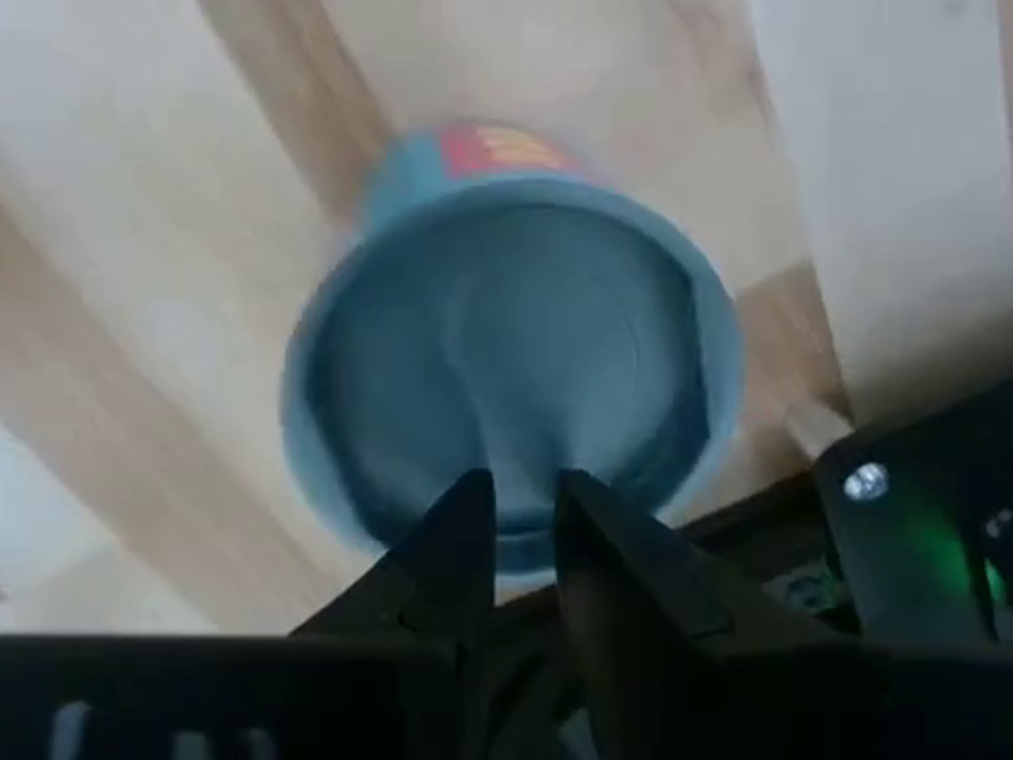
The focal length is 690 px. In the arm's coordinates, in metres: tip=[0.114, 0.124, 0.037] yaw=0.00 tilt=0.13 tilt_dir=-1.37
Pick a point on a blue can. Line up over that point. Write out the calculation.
Blue can: pixel (505, 347)
Where the gripper would land: (527, 493)
Offset right in the picture ≈ -0.003 m
Offset up in the picture ≈ 0.023 m
Picture right, in the arm's axes = (cos(yaw), sin(yaw)) = (cos(0.00), sin(0.00)) = (1.000, 0.000)
Picture up, in the arm's axes = (-sin(yaw), cos(yaw)) = (0.000, 1.000)
Move = offset right × picture right + offset up × picture up = -0.003 × (1.000, 0.000) + 0.023 × (0.000, 1.000) = (-0.003, 0.023) m
Target = tip + move = (0.114, 0.124) + (-0.003, 0.023) = (0.111, 0.147) m
Length of the move = √((-0.003)² + 0.023²) = 0.023 m
Lined up already (within 0.02 m)? 0.023 ≥ 0.02, so no
